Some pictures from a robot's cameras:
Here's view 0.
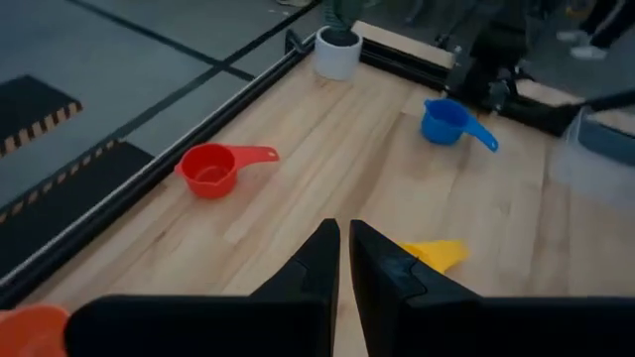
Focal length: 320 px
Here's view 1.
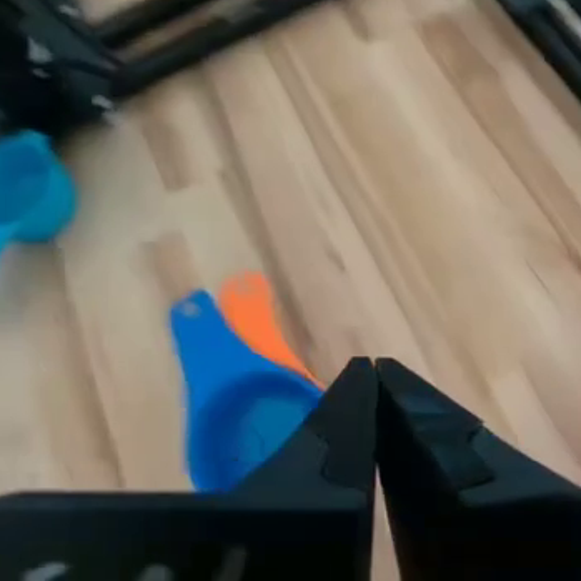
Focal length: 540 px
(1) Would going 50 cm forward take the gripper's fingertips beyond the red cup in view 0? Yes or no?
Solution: Yes.
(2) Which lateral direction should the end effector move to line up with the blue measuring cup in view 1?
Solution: Left.
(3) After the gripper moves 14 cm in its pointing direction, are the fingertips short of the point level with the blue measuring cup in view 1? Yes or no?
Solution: Yes.
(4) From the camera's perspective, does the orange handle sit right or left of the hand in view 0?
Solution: Left.
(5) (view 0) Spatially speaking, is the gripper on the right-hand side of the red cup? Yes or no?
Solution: Yes.
